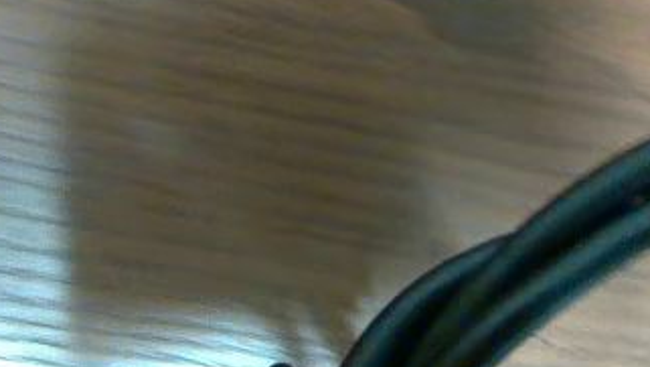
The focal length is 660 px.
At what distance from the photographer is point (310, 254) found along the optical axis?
111 millimetres

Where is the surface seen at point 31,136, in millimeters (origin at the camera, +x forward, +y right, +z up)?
(100, -45, 7)

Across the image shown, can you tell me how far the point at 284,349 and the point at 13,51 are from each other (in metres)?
0.06

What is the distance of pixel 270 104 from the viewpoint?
0.10 metres

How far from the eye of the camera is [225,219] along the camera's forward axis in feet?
0.35

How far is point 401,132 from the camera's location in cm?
10.9

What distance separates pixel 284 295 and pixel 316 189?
0.74 inches

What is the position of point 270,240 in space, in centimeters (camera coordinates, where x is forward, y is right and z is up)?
(10.9, -0.9, -0.9)

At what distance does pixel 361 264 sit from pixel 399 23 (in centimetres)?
4.1

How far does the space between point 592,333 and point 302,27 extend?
0.254ft

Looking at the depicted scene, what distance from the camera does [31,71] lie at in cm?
9.9

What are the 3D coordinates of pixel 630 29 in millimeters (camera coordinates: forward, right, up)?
(113, 53, 27)

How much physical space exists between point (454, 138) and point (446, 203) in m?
0.01

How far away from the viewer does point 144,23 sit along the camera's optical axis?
0.10 metres

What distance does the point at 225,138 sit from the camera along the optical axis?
0.10 m

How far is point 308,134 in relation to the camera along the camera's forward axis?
0.351 feet

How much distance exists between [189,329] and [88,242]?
2.2 cm

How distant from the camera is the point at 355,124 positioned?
108mm
